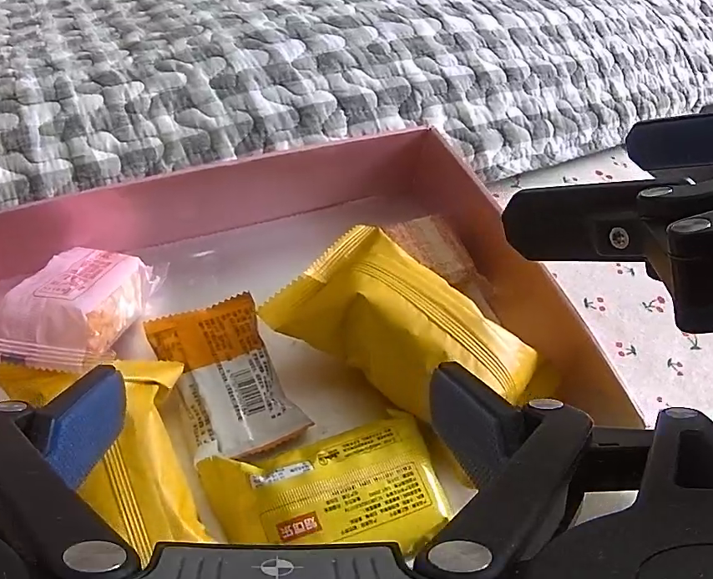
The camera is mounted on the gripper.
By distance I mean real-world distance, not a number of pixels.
distance between point x=398, y=186 and point x=132, y=216 ... 142 mm
more distant of point x=511, y=465 / point x=395, y=62 ... Point x=395, y=62
point x=154, y=418 distance from viewpoint ... 204 mm
camera-to-point x=222, y=372 distance ... 246 mm
closer: point x=398, y=186 or point x=132, y=216 ... Point x=132, y=216
measured depth of point x=366, y=186 ... 327 mm
point x=366, y=186 → point x=154, y=418 length ... 174 mm
